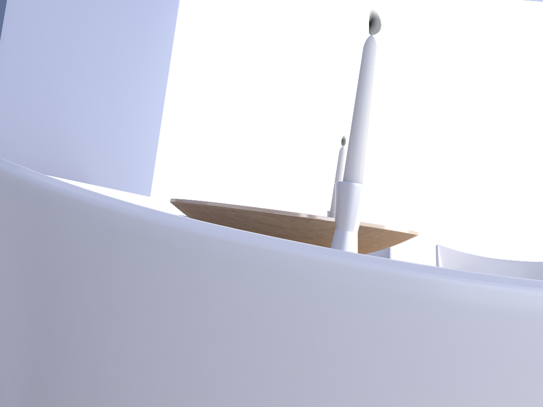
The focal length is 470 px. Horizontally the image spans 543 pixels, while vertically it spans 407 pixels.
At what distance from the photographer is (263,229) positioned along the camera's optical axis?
30.1 inches

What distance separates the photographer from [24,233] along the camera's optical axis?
21cm

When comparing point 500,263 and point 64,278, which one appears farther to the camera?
point 500,263

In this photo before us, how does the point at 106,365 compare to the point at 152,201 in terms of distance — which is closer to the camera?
the point at 106,365

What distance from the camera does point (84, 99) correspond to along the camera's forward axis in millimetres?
2513

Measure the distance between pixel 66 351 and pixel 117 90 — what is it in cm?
291

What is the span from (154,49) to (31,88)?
1.43 meters

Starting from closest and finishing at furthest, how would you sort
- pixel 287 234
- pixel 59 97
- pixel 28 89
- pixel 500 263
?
pixel 287 234 → pixel 500 263 → pixel 28 89 → pixel 59 97

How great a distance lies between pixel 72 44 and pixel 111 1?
1.61 ft

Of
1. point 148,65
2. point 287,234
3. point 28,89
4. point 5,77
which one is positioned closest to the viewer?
point 287,234

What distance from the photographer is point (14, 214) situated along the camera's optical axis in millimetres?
210

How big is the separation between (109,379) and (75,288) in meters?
0.04

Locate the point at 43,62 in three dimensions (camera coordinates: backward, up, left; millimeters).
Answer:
(-2126, 636, 1032)

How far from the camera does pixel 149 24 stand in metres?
3.21

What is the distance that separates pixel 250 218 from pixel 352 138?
0.79 feet

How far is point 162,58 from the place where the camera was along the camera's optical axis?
352 cm

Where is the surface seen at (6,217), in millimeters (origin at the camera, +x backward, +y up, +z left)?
(-213, -6, 120)

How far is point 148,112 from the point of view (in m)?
3.39

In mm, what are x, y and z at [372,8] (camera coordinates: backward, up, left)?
(-588, 244, -126)

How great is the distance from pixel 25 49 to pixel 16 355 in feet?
7.00

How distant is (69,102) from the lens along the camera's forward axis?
2.38 m

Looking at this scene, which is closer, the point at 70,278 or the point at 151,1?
the point at 70,278

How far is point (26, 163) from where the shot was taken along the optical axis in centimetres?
210
